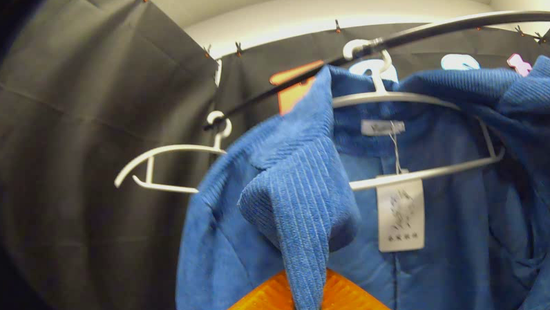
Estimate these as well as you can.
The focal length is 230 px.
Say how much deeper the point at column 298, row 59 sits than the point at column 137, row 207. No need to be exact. 0.31 meters
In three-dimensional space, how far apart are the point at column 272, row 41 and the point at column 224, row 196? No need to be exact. 0.98 meters
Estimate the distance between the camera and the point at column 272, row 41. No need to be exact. 0.93 meters
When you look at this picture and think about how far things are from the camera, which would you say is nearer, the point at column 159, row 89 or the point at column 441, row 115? the point at column 441, row 115
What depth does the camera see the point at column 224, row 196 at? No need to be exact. 0.19 meters
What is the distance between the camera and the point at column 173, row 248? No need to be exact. 0.61 meters
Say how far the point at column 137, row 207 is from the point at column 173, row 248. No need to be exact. 0.19 meters
